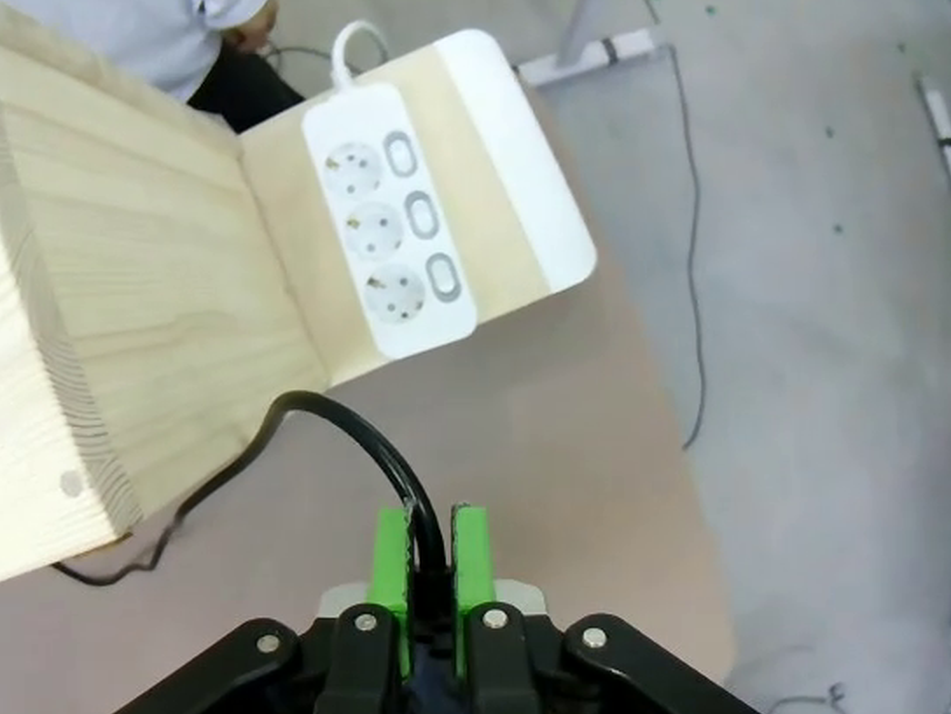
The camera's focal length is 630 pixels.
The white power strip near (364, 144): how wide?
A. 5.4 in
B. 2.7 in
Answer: B
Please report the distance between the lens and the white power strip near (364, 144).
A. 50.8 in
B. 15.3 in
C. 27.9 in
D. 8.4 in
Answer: B
